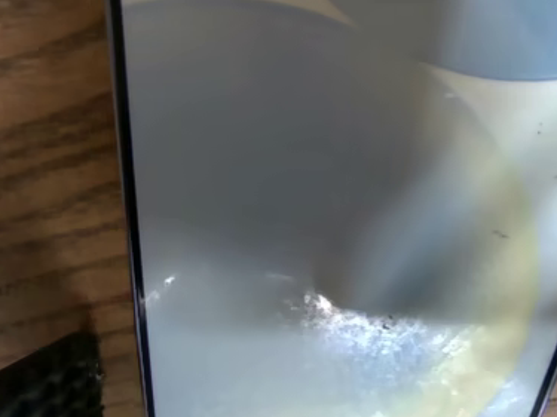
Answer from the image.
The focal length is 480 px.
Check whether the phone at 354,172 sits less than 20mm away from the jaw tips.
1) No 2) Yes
1)
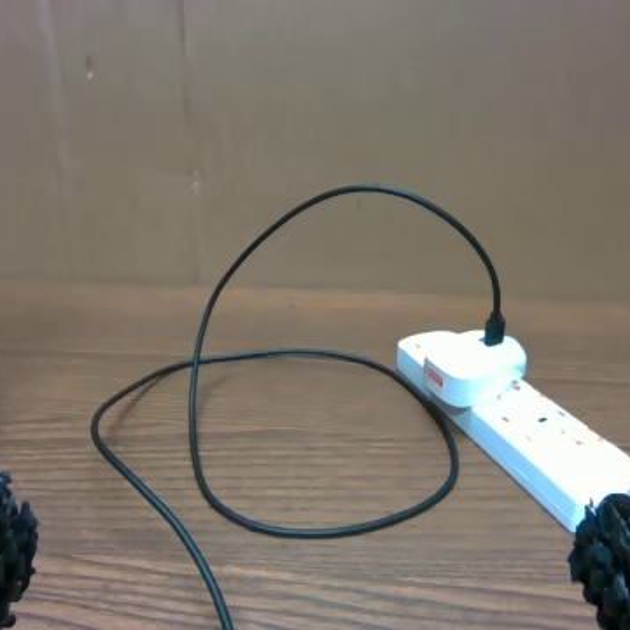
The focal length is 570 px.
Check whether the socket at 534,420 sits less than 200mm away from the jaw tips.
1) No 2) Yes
1)
